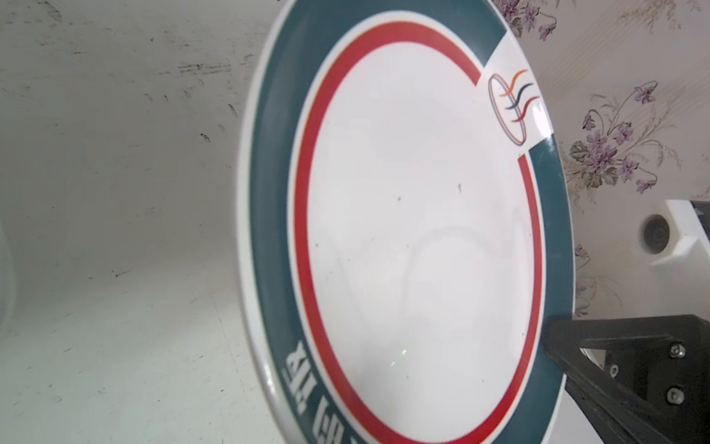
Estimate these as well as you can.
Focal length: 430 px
Could you estimate how far point 377,227 is from the camera in inches?
=> around 5.4 inches
How much more depth does point 647,91 have than point 66,290 in inches?
=> around 6.0 inches
Find which of point 501,261 and point 387,6 lies farther from the camera.
=> point 501,261
Find the depth of point 532,354. Measure in inches.
=> around 7.2 inches
At what distance from the camera does point 408,96 appear in inches?
=> around 6.0 inches
